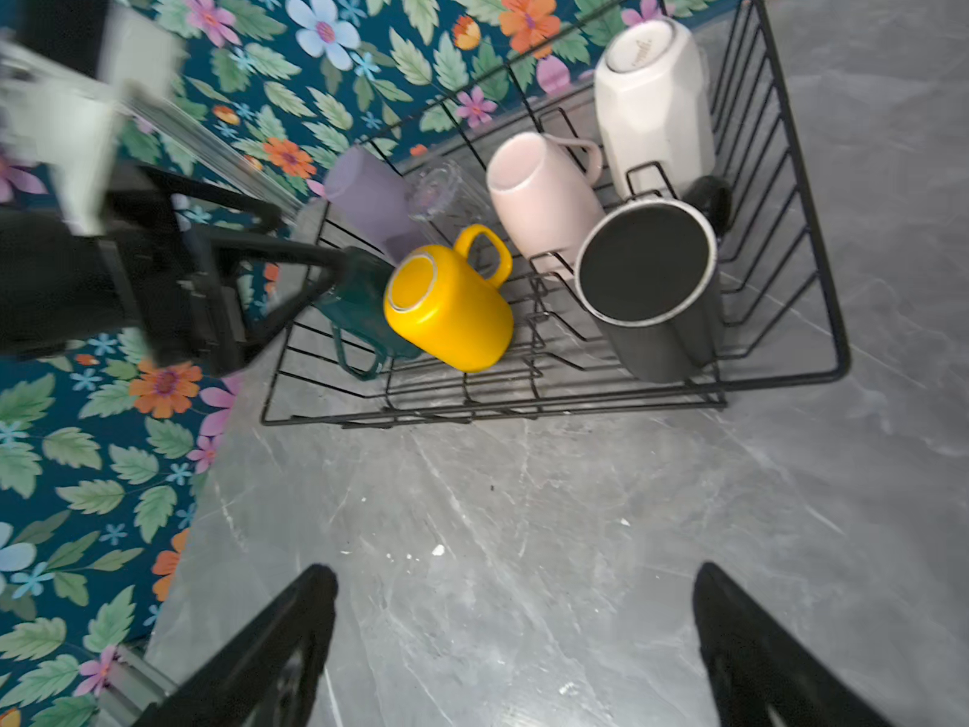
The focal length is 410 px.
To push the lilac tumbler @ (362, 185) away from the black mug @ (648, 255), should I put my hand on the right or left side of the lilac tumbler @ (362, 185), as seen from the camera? right
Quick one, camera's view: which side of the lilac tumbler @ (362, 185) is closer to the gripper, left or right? right
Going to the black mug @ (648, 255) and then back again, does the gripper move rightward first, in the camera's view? yes
